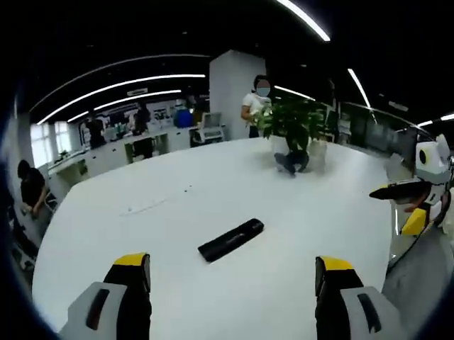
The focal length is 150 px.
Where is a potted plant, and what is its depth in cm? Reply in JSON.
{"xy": [294, 124], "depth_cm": 56.9}
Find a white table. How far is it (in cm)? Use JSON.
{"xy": [170, 212], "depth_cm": 38.0}
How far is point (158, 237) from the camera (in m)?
0.296
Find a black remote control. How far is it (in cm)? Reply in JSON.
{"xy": [230, 239], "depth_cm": 28.5}
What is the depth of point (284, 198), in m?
0.434
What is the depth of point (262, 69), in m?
2.408
